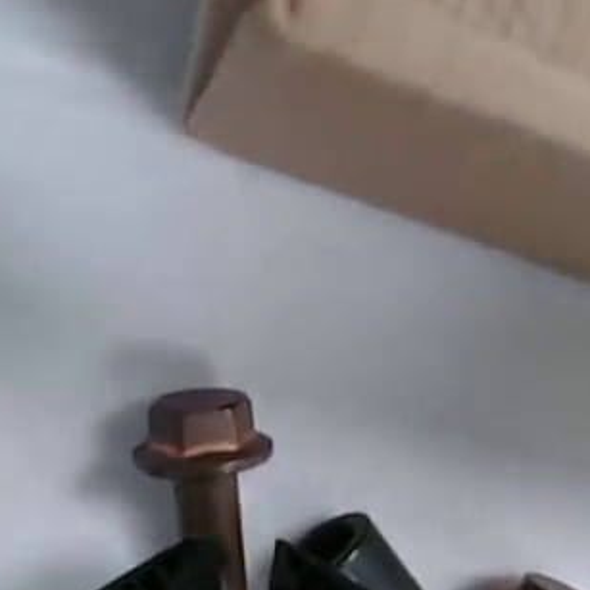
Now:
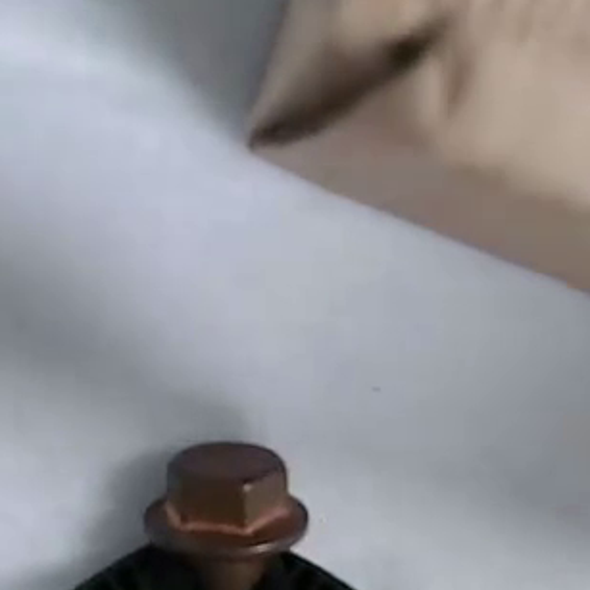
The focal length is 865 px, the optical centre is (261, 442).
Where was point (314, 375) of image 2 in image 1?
[252, 323]
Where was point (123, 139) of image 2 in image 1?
[75, 126]
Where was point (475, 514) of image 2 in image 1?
[402, 439]
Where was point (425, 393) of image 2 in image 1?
[349, 334]
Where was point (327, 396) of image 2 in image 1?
[265, 341]
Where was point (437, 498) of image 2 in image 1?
[367, 427]
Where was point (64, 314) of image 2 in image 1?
[32, 278]
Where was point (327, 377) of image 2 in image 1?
[263, 324]
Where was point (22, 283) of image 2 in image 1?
out of view
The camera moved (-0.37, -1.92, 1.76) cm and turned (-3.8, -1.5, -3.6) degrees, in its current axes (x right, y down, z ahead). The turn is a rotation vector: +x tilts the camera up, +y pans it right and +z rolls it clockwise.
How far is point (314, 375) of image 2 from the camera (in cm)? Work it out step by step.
In image 1: (252, 323)
Lens distortion: small
With the camera's turn undone = (252, 323) rotated by (3.8, 1.5, 3.6) degrees = (284, 264)
Parallax in y = 264 - 375 = -111 px
Pixels from centre = 264 - 442 = -178 px
Depth = (focal length · move down - pixels from centre · move ahead) / parallax = (865 · (-1.92) - (-178) · 1.76) / (-111) = (-1660.8 - (-313.28)) / (-111) = -1347.52 / (-111) = 12.1 cm
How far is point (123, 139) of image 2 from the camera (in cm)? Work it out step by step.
In image 1: (75, 126)
Lens distortion: small
With the camera's turn undone = (75, 126) rotated by (3.8, 1.5, 3.6) degrees = (116, 50)
Parallax in y = 50 - 139 = -89 px
Pixels from centre = 50 - 442 = -392 px
Depth = (focal length · move down - pixels from centre · move ahead) / parallax = (865 · (-1.92) - (-392) · 1.76) / (-89) = (-1660.8 - (-689.92)) / (-89) = -970.88 / (-89) = 10.9 cm
